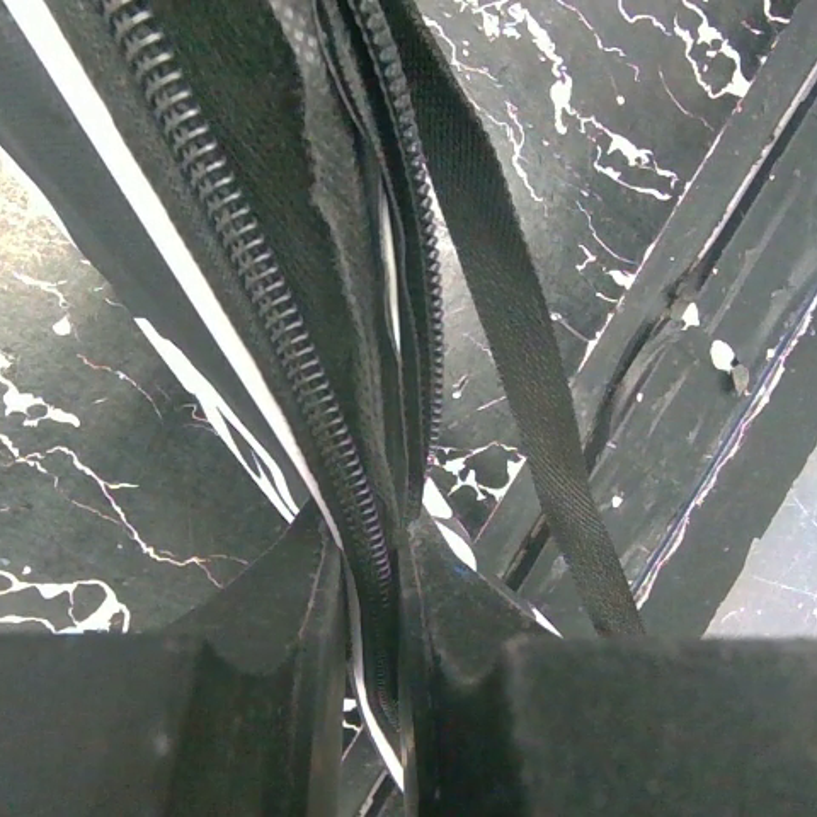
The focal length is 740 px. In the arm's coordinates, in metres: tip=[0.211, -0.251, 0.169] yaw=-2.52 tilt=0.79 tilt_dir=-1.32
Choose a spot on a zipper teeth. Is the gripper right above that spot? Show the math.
Zipper teeth: pixel (235, 254)
Where the gripper would land: (243, 402)
Gap right in the image ≈ -0.035 m
Gap up in the image ≈ 0.046 m
Image right, in the arm's axes = (cos(yaw), sin(yaw)) = (cos(-2.52), sin(-2.52)) = (-0.813, -0.582)
Image up, in the arm's axes = (-sin(yaw), cos(yaw)) = (0.582, -0.813)
Move = gap right · image right + gap up · image up = -0.035 · (-0.813, -0.582) + 0.046 · (0.582, -0.813) = (0.055, -0.017) m
Goal = tip + move = (0.211, -0.251) + (0.055, -0.017) = (0.266, -0.268) m
Length of the move = √(0.055² + (-0.017)²) = 0.058 m
Lined up (within 0.02 m)? 0.058 ≥ 0.02, so no
